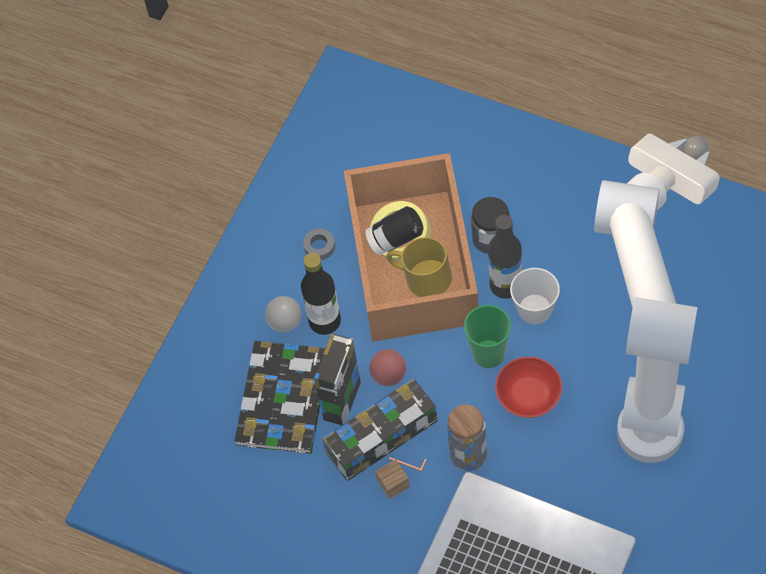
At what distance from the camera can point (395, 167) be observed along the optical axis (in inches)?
142.20

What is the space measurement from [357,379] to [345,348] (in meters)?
0.15

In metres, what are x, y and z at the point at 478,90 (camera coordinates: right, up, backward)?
(0.225, 0.463, -4.598)

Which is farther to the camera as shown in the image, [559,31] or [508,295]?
[559,31]

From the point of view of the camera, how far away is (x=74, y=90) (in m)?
4.68

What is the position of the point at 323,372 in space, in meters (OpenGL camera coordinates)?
(-0.102, -0.147, -3.358)

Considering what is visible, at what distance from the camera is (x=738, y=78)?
4.56 m

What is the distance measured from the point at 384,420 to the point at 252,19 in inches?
63.63

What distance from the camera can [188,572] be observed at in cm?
339.4

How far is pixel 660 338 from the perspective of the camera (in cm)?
295.6

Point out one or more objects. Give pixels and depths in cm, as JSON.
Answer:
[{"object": "jar", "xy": [394, 230], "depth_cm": 356.3}]

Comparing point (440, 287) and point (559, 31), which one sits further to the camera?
point (559, 31)

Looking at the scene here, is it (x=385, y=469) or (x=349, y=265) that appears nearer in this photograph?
(x=385, y=469)

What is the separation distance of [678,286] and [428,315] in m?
0.47

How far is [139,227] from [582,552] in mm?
1569

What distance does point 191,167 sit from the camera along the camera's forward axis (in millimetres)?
4552

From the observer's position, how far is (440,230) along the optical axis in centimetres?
367.6

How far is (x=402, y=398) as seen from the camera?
344.7 centimetres
